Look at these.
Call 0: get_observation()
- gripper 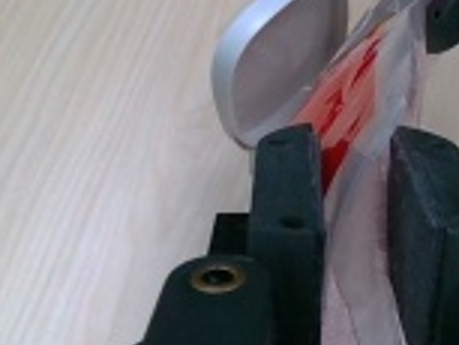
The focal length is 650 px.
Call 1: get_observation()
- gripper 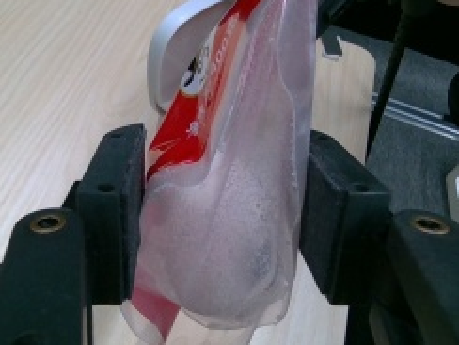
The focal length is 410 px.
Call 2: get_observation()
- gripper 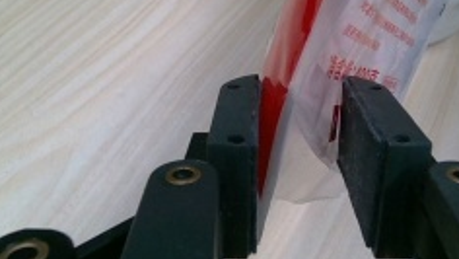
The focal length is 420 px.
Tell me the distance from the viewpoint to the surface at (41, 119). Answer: 22.8 cm
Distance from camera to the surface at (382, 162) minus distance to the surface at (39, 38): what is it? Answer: -17.7 cm
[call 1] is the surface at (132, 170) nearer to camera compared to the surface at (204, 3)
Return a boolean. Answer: true
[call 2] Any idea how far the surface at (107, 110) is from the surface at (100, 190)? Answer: 4.6 cm
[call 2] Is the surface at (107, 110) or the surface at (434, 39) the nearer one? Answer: the surface at (107, 110)
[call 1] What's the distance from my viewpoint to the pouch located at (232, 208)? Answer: 9.5 cm
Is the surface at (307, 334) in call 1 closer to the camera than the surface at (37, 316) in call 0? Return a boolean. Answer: true
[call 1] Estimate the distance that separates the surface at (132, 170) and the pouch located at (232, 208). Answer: 2.4 cm
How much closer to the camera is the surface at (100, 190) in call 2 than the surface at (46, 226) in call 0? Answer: 20.8 cm
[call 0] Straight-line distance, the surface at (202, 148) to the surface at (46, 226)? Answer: 10.8 cm
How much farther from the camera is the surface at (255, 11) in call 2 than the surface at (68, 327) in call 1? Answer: 23.2 cm
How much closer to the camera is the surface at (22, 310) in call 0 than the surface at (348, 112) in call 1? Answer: 6.5 cm
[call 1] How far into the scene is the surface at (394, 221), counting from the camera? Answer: 8.1 cm
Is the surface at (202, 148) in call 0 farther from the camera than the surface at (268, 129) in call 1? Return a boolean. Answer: true
